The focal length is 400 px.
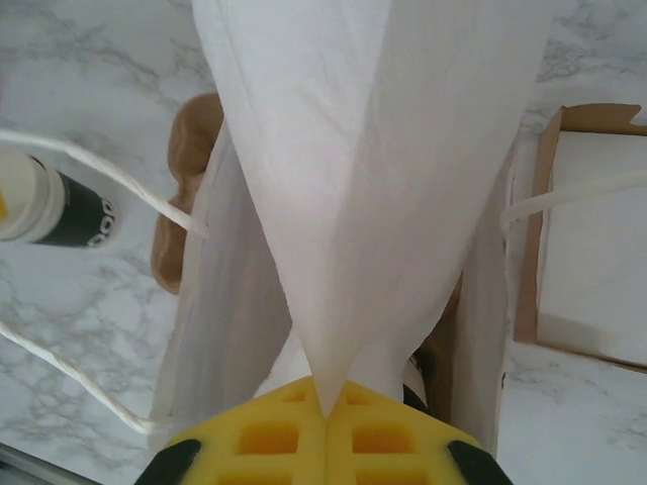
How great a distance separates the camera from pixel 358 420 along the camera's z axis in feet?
0.231

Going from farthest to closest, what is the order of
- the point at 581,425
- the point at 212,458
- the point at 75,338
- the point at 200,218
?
the point at 75,338 → the point at 581,425 → the point at 200,218 → the point at 212,458

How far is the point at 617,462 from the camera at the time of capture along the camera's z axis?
328 mm

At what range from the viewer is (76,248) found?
440 mm

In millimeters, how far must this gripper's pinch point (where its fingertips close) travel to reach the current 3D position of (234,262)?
110

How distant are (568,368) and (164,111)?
51.2 centimetres

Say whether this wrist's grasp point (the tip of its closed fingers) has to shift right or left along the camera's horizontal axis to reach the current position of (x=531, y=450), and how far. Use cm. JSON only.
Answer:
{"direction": "right", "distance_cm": 17.9}

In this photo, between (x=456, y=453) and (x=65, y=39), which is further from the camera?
(x=65, y=39)

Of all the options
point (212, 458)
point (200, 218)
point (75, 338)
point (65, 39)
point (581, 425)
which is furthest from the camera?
point (65, 39)

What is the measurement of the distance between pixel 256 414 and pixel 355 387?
0.073 feet

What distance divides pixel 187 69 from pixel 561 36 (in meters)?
0.420

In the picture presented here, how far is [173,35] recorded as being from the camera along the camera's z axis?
0.503 meters

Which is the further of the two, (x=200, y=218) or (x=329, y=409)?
(x=200, y=218)

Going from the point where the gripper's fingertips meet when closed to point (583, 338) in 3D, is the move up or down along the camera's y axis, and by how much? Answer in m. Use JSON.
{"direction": "down", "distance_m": 0.043}

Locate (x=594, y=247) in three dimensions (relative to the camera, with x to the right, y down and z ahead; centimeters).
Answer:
(23.8, 0.1, 34.5)

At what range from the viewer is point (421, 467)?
0.058 meters

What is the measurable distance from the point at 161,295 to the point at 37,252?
183 millimetres

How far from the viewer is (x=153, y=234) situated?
0.455 metres

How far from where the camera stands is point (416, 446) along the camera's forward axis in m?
0.064

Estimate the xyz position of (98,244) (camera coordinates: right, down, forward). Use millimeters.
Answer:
(-258, -2, 455)

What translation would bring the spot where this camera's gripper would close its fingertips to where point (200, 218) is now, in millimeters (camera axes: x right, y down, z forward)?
(-49, -47, 63)

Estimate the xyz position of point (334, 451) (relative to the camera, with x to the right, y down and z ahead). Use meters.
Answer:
(0.002, 0.031, 0.061)

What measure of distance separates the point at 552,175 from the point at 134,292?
447 mm

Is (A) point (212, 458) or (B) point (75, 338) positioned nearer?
(A) point (212, 458)

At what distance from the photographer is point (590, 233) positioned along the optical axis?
348mm

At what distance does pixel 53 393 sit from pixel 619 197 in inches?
24.09

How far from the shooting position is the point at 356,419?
0.071m
